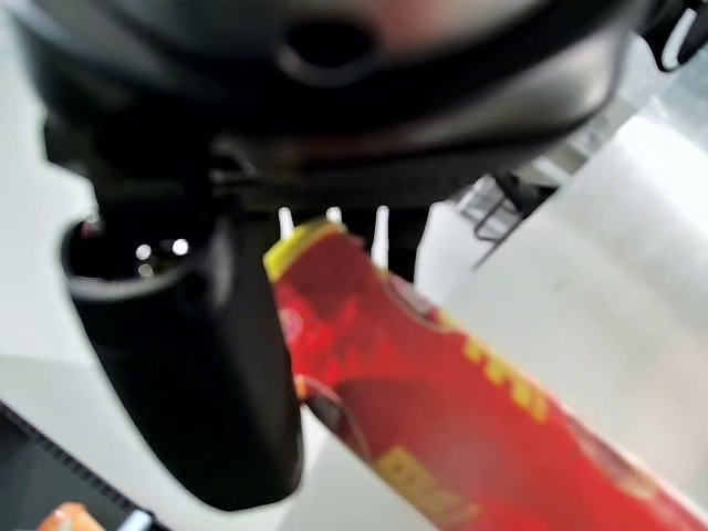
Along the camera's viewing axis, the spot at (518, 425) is 4.4 inches out.
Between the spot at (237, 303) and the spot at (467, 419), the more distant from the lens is the spot at (467, 419).
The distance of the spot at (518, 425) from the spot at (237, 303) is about 4.0 inches.
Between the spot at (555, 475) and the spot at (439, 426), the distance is 1.8 inches.
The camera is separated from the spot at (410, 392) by 4.4 inches.
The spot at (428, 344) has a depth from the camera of 4.5 inches.
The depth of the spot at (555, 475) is 4.6 inches.
